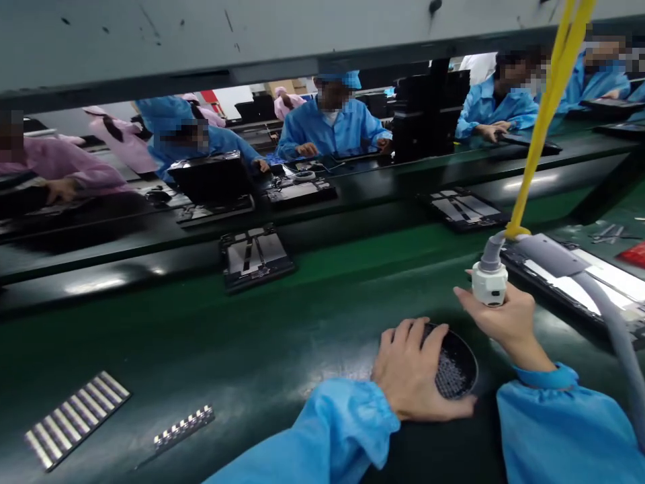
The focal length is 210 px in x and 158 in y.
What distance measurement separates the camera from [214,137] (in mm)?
1071

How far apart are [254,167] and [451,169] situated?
1.01 meters

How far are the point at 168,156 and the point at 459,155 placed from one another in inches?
54.44

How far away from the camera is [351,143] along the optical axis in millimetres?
1180

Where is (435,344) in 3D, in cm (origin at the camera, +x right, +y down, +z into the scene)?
(14.6, 17.6, 25.4)

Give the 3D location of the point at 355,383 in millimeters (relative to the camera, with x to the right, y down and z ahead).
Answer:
(41, 225, 248)

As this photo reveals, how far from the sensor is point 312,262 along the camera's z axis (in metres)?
0.48

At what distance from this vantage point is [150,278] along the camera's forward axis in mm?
578

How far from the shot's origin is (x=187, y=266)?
574 mm

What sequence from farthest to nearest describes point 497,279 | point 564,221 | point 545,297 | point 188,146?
point 188,146
point 564,221
point 545,297
point 497,279

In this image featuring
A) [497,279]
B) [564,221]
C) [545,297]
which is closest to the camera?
[497,279]

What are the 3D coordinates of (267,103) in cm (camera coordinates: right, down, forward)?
(-73.7, -252.9, 296.1)

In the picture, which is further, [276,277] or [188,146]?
[188,146]

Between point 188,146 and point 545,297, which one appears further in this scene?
point 188,146

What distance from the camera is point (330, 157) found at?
1045 millimetres

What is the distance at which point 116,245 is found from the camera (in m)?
0.82

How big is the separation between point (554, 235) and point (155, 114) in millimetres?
1277

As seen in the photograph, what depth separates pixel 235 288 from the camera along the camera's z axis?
46.0 cm

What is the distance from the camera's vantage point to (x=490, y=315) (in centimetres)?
22.6

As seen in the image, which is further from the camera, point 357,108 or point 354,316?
point 357,108

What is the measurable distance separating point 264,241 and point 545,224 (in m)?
0.67

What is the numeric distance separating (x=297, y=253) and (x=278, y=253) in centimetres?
4.7

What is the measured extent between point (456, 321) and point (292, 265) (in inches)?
13.57
